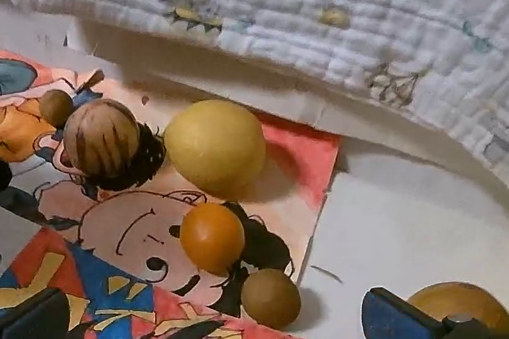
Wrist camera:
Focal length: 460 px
**Question:** Which side of the small orange fruit at (211, 231), right or left, should a spoon go if it must sit between the small orange fruit at (211, 231) and the striped round fruit at (100, 138) in the picture?
**Answer:** Left

**Question:** If something struck the striped round fruit at (100, 138) on its left as seen in the photo, would the striped round fruit at (100, 138) move toward the middle or the edge of the frame?
**Answer:** The middle

**Question:** Suppose the image is mirrored top-to-bottom; is the striped round fruit at (100, 138) then positioned higher in it than the small orange fruit at (211, 231)?
**Answer:** No

